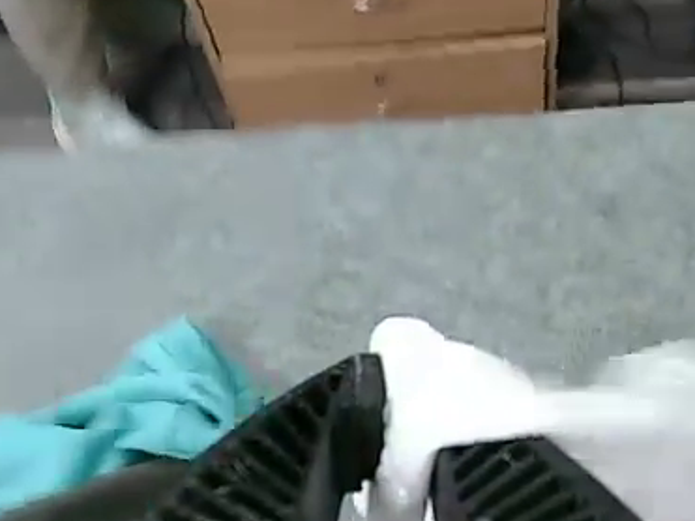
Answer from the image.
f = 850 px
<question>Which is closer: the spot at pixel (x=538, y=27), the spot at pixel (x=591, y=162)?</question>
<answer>spot at pixel (x=591, y=162)</answer>
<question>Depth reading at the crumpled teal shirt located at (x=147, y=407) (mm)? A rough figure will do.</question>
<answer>404</answer>
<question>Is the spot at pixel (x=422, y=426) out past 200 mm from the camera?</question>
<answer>no</answer>
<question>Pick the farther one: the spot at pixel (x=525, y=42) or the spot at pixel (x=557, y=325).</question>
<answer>spot at pixel (x=525, y=42)</answer>
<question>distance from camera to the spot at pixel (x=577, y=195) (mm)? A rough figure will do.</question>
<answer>451</answer>
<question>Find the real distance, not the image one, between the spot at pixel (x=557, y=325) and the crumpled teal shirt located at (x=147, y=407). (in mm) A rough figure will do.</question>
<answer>197</answer>
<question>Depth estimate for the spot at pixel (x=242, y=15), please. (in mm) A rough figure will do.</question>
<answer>1043</answer>
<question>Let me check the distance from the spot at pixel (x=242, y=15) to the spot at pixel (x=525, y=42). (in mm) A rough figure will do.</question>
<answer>345</answer>
